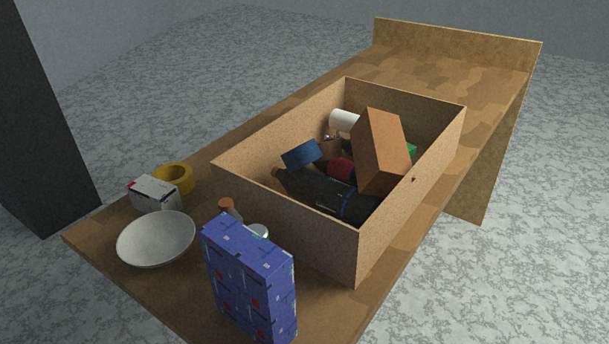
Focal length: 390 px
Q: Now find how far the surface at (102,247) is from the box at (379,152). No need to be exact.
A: 69 centimeters
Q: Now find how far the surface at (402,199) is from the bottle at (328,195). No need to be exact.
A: 18 centimeters
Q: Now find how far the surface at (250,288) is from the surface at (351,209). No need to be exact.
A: 36 centimeters
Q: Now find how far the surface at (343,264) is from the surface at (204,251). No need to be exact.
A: 28 centimeters
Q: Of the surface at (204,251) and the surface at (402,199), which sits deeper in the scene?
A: The surface at (402,199)
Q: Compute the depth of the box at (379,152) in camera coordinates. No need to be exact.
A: 89 centimeters
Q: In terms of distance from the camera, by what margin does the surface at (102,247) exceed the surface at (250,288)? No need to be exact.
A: 31 centimeters
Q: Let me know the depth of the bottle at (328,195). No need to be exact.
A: 95 centimeters
